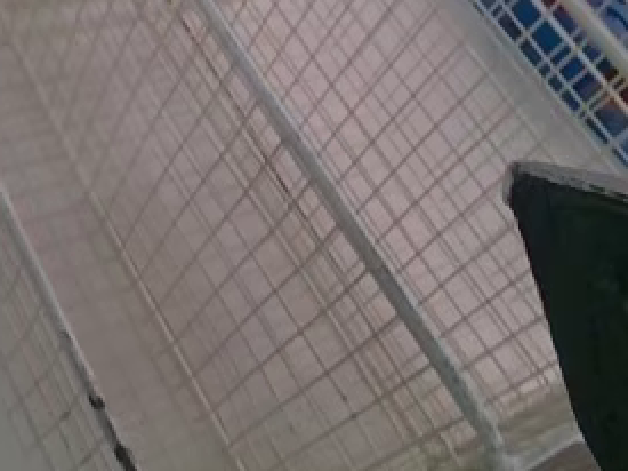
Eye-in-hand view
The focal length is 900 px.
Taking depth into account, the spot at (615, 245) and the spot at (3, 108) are 332mm apart.
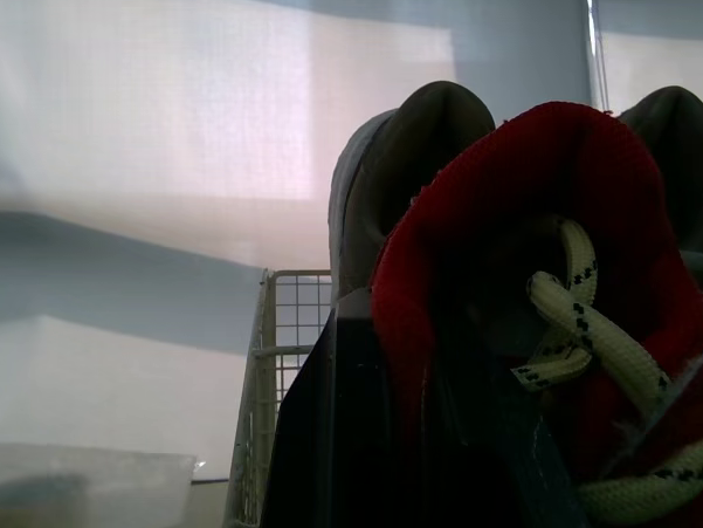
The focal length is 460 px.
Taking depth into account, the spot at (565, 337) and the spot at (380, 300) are 31mm apart.
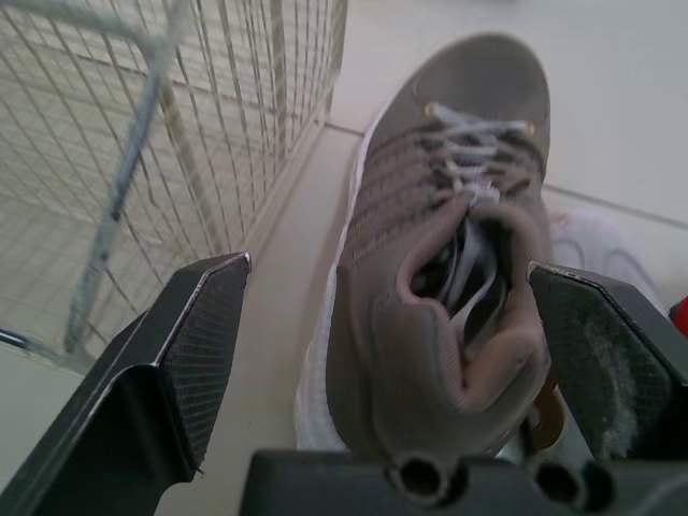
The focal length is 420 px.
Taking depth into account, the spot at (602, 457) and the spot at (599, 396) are 10mm apart.
